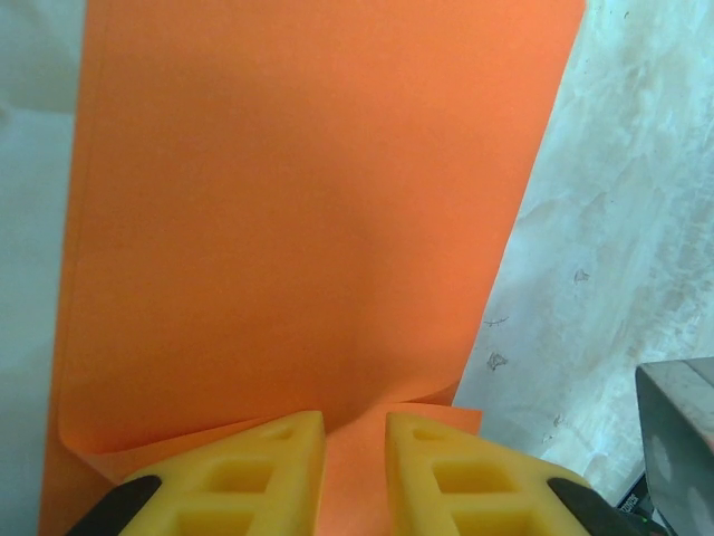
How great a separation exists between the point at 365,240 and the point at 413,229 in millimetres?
13

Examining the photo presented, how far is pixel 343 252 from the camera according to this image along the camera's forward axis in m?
0.081

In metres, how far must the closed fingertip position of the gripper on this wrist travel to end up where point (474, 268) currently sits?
0.050

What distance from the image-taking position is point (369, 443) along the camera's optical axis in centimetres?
10.3

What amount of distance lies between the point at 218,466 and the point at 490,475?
0.043 metres

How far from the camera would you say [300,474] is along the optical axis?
0.066m

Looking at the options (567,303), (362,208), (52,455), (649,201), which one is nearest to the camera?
(52,455)

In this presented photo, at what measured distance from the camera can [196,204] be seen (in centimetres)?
6.1

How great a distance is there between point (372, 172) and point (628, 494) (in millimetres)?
396

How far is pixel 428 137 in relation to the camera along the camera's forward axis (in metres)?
0.087

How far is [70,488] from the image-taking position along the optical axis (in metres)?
0.062

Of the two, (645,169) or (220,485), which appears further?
(645,169)

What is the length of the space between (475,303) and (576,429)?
0.465 feet

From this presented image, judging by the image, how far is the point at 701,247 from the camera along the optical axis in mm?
276

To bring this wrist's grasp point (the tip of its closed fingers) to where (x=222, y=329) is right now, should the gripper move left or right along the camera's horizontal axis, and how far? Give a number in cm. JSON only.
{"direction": "left", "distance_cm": 2.1}

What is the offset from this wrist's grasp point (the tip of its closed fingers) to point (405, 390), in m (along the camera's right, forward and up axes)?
(0.013, 0.012, 0.006)

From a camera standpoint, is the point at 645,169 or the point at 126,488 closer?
the point at 126,488

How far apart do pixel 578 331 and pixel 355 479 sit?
0.119 metres

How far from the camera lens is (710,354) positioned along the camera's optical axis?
43.3 cm

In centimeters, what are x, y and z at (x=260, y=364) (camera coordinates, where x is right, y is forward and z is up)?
(-1.5, 7.6, -1.6)

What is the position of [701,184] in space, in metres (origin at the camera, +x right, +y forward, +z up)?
(0.189, 0.233, 0.047)

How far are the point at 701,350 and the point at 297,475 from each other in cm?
46.4

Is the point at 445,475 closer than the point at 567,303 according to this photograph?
Yes

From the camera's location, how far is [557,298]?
0.504 ft

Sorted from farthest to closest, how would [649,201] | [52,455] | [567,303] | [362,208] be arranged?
[649,201]
[567,303]
[362,208]
[52,455]

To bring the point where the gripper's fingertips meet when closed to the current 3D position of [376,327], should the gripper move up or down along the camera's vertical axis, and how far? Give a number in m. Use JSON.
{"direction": "up", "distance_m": 0.023}

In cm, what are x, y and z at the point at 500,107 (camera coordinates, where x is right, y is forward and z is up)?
(3.5, 10.0, 3.8)
